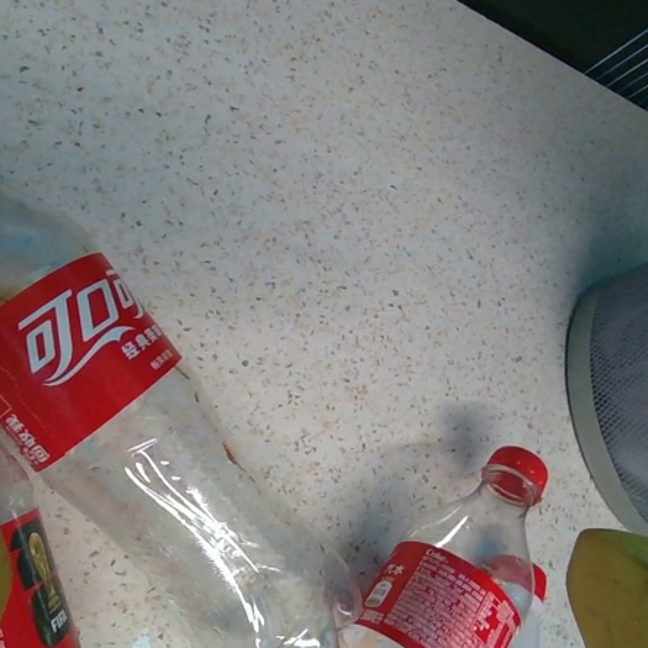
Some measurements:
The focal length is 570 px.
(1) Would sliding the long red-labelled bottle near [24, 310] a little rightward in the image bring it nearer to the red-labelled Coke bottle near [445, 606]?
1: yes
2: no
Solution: 1: yes
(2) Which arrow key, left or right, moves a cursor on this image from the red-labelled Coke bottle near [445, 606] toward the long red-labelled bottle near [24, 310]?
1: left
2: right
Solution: 1: left
